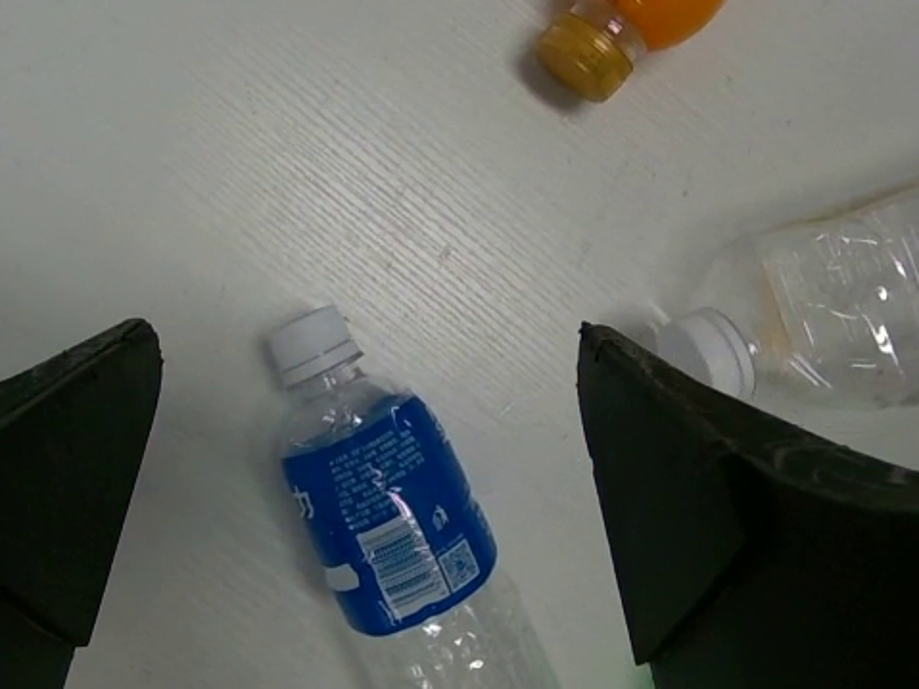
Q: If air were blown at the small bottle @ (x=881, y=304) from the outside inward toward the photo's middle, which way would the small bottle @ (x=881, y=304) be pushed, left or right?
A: Left
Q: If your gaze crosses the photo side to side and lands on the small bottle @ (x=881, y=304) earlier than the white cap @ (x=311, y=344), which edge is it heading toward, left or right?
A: Left
